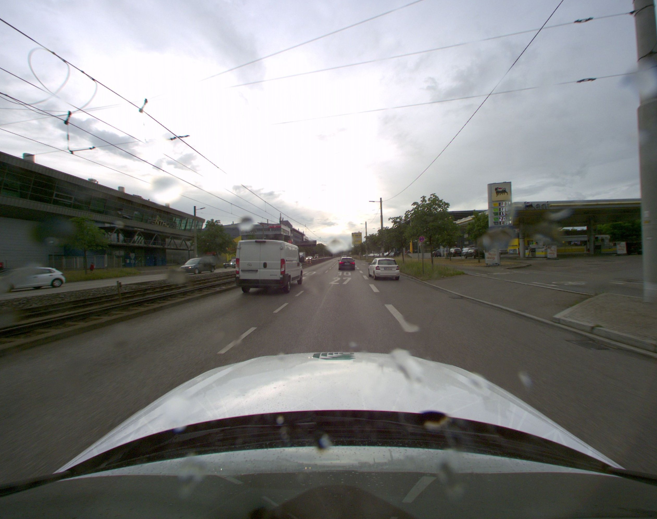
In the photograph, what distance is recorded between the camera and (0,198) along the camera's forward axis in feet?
108

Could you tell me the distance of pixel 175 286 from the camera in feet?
53.3

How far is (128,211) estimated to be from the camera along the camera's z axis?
177 feet

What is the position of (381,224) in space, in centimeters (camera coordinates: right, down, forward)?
(911, -589, 4359)

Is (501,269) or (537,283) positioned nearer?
(537,283)

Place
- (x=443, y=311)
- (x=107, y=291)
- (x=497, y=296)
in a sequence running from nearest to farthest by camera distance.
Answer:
(x=443, y=311) → (x=497, y=296) → (x=107, y=291)

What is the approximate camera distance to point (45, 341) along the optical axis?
453 centimetres

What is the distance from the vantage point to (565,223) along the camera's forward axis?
39826 millimetres

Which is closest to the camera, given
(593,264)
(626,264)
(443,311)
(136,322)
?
(136,322)

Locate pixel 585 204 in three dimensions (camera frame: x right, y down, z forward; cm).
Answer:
(2634, -552, 2566)

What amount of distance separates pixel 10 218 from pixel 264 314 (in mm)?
54561

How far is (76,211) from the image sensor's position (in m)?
42.6

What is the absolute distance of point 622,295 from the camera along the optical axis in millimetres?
7190

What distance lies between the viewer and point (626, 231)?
1612 inches

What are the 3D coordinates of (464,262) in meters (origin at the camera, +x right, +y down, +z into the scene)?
(15.36, 0.29, 28.43)

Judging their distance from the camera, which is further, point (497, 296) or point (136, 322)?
point (497, 296)

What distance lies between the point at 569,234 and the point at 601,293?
55.6 metres

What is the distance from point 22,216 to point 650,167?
61424mm

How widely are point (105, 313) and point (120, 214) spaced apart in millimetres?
57191

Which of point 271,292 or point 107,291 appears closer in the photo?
point 271,292

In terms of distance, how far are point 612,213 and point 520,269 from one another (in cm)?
2501

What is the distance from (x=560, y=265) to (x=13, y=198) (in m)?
62.3

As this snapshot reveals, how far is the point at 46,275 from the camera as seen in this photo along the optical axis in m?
17.3
